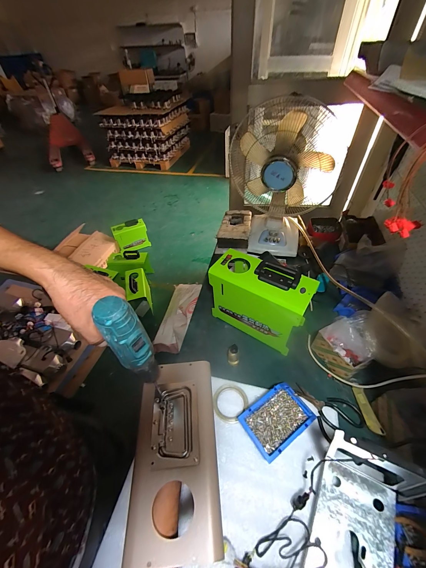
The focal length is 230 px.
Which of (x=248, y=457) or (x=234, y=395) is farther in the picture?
(x=234, y=395)

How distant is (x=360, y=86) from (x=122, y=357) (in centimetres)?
120.3

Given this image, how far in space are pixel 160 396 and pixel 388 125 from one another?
4.842 ft

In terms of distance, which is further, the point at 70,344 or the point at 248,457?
the point at 70,344

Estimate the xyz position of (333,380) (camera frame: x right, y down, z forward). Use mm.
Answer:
(365, 293, 706)

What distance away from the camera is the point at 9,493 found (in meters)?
0.21

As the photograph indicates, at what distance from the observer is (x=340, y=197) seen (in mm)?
1434

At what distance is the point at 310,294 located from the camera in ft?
2.09

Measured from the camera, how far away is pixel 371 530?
452mm

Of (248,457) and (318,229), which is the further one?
(318,229)

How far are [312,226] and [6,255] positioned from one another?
1239mm

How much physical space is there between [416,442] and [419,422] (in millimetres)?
143

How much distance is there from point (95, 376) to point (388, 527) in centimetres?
147.5

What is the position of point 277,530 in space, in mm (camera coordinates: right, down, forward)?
(136, 526, 497)

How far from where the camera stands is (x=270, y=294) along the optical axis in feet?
2.16

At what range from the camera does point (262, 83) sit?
1.17 metres

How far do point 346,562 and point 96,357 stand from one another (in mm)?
1427

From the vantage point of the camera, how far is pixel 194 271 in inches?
81.28

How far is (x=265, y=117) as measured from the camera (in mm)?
802

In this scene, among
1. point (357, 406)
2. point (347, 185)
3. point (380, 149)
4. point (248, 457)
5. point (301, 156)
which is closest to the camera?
point (248, 457)

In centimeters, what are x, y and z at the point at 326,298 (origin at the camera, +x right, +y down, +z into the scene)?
(45.1, 5.9, 92.5)

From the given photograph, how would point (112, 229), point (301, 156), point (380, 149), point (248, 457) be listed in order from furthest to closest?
point (112, 229) > point (380, 149) > point (301, 156) > point (248, 457)

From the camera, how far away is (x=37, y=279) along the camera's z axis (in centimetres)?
29.5
